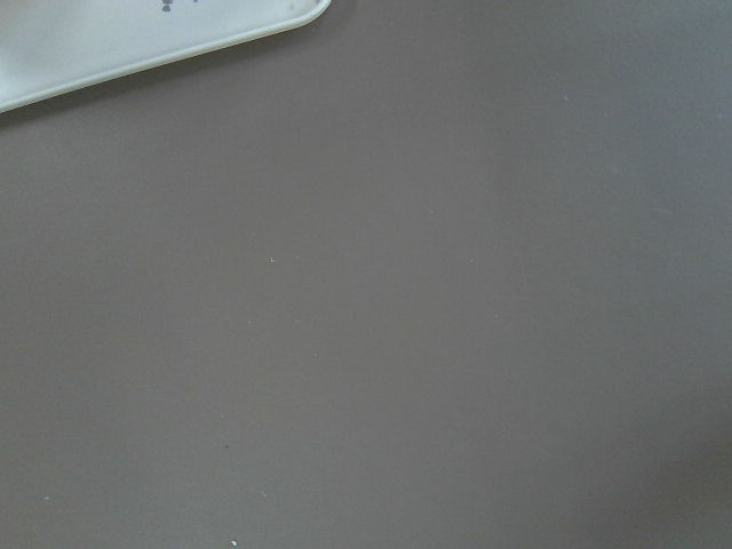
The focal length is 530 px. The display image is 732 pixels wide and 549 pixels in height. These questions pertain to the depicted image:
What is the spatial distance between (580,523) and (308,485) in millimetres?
169

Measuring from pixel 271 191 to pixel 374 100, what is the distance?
0.087 m

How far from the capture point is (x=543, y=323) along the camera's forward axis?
32.8 centimetres

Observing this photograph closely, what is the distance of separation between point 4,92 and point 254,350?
23.1 centimetres

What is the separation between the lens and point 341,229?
334mm

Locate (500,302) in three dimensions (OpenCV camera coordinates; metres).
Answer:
(0.083, 0.015, 0.329)

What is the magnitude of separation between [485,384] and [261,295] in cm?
15.0

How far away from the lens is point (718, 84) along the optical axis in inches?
12.80

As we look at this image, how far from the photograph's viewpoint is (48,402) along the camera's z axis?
1.120 ft

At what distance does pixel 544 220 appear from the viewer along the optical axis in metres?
0.329

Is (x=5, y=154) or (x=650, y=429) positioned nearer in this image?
(x=650, y=429)

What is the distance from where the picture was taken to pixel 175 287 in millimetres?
339

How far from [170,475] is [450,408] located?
181 mm

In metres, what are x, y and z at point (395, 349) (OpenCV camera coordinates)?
(0.018, 0.045, 0.332)

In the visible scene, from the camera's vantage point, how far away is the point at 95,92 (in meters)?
0.343

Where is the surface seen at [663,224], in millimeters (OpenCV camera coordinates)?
(182, -32, 325)

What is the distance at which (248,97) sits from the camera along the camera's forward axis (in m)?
0.339

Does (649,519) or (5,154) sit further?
(5,154)

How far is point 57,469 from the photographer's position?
340 millimetres

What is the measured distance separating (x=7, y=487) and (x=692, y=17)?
0.526m
